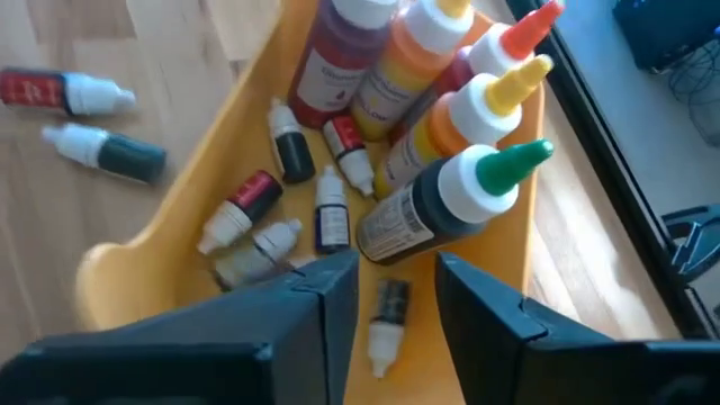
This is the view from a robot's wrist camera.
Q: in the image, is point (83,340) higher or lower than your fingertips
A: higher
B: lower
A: B
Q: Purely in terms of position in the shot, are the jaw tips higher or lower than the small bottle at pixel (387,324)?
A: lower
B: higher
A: B
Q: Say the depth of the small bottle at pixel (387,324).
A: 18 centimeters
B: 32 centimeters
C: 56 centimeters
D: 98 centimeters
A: A
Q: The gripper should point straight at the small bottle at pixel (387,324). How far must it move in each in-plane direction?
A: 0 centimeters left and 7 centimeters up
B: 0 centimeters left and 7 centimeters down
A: B
